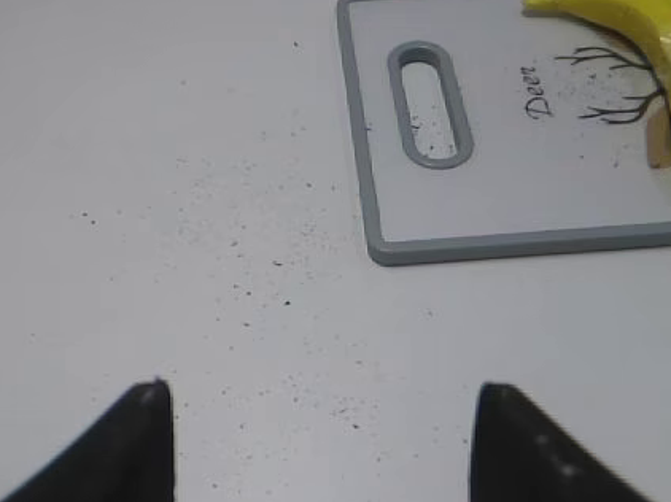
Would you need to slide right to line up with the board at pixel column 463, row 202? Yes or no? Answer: Yes.
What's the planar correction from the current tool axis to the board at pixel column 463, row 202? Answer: You'd move 8.0cm to the right and 6.0cm down.
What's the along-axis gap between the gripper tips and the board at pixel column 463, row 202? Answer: 30.2cm from the fingertips.
